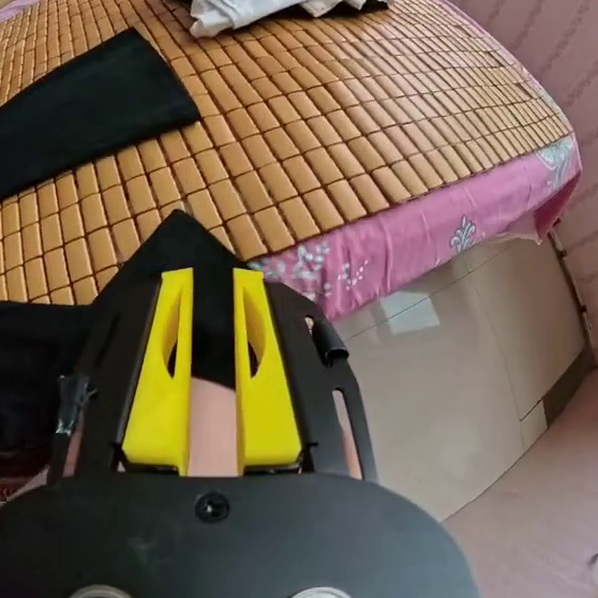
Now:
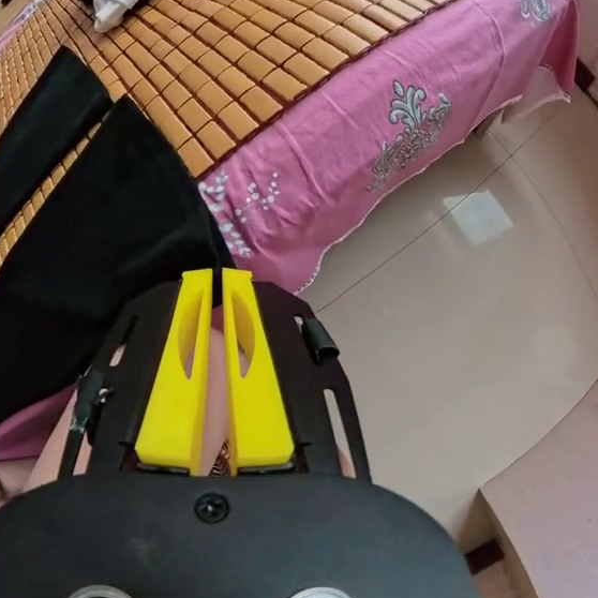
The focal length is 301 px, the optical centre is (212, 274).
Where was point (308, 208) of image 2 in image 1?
[374, 296]
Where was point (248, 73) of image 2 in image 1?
[358, 158]
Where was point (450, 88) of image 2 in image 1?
[490, 229]
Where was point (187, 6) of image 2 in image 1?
[297, 58]
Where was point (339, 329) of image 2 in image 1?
hidden
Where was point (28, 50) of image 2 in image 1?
[79, 13]
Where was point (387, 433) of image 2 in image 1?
hidden
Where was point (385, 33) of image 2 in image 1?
[468, 172]
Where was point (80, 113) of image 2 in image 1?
[151, 110]
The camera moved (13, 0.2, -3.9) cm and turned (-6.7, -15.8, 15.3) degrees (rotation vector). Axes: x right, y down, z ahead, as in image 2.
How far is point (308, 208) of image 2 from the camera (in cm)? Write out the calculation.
In image 1: (374, 296)
Lens distortion: too large to triangulate
Depth by eye ~ 24.4 cm
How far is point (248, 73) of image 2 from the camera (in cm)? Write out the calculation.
In image 1: (358, 158)
Lens distortion: too large to triangulate
Depth by eye ~ 23.3 cm
